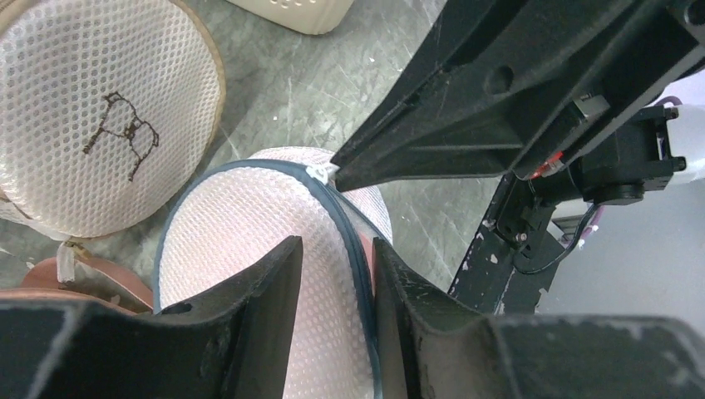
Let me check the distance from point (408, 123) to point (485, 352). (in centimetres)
10.7
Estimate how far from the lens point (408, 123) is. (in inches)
5.2
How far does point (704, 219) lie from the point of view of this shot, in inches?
23.4
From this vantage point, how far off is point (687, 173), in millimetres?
305
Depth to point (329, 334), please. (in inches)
5.4
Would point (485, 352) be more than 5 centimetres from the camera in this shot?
no
